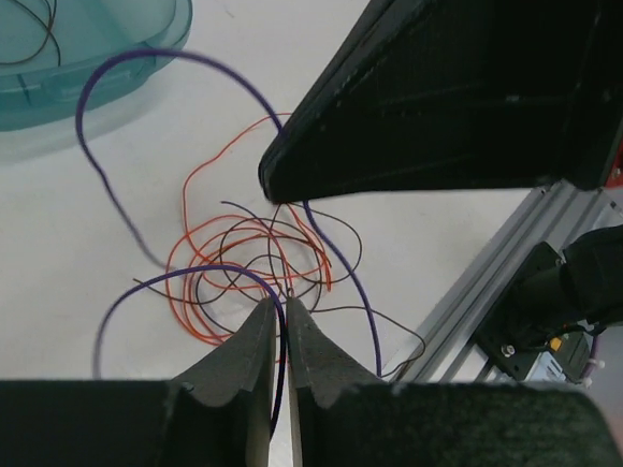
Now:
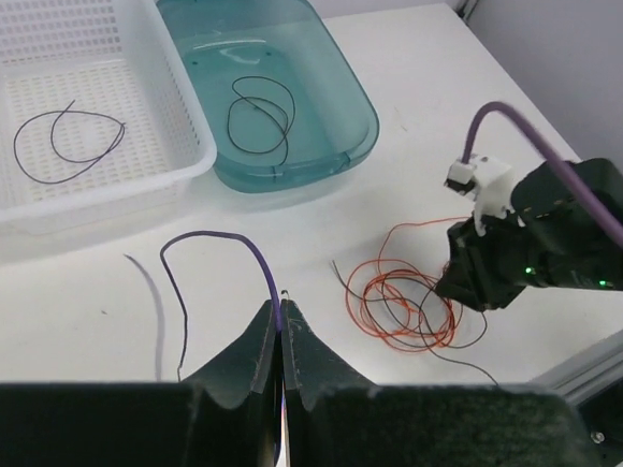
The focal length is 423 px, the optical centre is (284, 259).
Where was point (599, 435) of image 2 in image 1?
[509, 348]
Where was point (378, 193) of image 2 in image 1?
[211, 107]
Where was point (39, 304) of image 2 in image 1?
out of view
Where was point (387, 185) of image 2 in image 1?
[220, 93]
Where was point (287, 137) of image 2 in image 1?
[53, 35]
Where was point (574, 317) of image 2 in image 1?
[458, 222]
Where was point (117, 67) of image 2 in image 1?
out of view
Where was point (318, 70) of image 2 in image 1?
out of view
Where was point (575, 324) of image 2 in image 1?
[461, 230]
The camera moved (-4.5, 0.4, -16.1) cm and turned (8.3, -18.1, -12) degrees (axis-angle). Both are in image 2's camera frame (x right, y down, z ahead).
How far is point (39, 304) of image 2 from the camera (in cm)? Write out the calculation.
Same point in image 1: out of view, so can't triangulate
Estimated depth ~ 46.8 cm
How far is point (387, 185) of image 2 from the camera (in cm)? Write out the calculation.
Same point in image 1: (220, 93)
Lens distortion: small
With the camera's turn undone = (220, 93) rotated by (-8.3, 18.1, 12) degrees = (383, 163)
Parallax in y = 163 - 185 = -22 px
Pixels from centre = 163 - 259 = -96 px
Depth = (focal length * move down - pixels from centre * move ahead) / parallax = (423 * 0.4 - (-96) * (-16.1)) / (-22) = (169.2 - 1545.6) / (-22) = -1376.4 / (-22) = 62.6 cm
